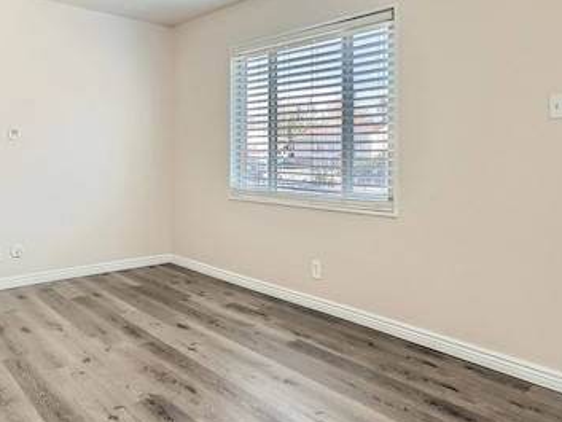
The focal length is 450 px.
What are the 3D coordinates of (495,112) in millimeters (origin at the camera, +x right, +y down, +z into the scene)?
(1184, -573, 2647)

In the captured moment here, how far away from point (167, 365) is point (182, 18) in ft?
11.2

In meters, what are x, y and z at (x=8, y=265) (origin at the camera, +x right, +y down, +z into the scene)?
(-2.41, 0.47, 3.82)

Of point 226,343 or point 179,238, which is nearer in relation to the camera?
point 226,343

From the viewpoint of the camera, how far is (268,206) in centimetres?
397

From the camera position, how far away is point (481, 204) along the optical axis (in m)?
2.76

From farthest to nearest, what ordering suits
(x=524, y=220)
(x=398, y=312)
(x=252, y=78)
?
(x=252, y=78) > (x=398, y=312) > (x=524, y=220)

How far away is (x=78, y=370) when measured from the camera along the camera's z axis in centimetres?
251

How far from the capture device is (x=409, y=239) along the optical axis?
3.08 meters

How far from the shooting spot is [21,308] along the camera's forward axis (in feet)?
11.1

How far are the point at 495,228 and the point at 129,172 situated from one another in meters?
3.37

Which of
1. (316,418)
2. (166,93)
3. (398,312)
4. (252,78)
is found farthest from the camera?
(166,93)

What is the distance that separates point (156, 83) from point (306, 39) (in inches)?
76.7

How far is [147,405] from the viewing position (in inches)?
87.6

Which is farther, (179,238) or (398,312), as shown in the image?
(179,238)

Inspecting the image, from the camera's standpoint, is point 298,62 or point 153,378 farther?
point 298,62

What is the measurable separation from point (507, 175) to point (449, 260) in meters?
0.60

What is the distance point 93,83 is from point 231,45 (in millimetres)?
1427

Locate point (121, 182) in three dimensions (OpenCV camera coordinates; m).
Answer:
(-1.67, -0.31, 4.52)

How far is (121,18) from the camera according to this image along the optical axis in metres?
4.28

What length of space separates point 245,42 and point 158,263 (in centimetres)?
252

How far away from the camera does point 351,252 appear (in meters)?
3.40

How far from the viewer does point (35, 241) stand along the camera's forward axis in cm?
396
